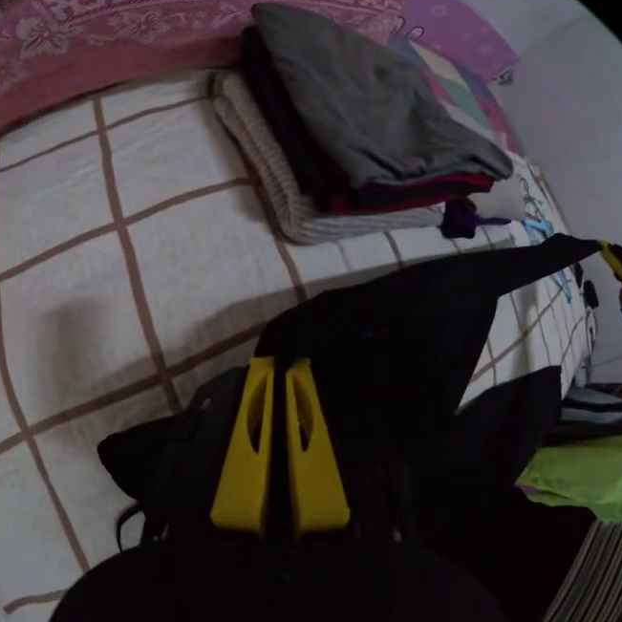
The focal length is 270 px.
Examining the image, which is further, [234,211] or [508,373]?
[508,373]

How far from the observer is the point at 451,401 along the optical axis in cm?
41.0

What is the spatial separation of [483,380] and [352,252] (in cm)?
36.0

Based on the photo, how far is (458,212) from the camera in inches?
18.14

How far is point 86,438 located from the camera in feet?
0.637

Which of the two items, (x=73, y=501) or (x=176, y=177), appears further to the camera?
(x=176, y=177)

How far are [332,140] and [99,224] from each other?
28.2 cm

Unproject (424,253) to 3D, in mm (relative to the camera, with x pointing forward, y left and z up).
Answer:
(463, -203, 106)

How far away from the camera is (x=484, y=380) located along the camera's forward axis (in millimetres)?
466

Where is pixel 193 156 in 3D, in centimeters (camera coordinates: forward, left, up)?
(33.3, 15.7, 23.0)

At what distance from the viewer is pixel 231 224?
1.083 feet

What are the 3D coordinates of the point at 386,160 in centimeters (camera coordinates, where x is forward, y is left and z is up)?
(24.9, -7.8, 15.2)

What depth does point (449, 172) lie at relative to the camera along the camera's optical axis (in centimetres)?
28.8

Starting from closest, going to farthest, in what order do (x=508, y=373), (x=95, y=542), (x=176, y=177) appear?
(x=95, y=542)
(x=176, y=177)
(x=508, y=373)

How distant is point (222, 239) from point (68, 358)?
23.0 centimetres

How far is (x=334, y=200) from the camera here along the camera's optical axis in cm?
26.8

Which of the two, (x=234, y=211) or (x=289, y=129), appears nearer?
(x=289, y=129)

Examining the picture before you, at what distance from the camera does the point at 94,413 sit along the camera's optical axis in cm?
20.5

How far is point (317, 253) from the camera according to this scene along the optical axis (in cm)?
37.1

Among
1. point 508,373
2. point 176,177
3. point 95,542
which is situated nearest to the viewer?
point 95,542

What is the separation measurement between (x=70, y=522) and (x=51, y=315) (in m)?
0.244

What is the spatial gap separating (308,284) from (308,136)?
17.7 centimetres

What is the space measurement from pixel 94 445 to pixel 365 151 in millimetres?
408
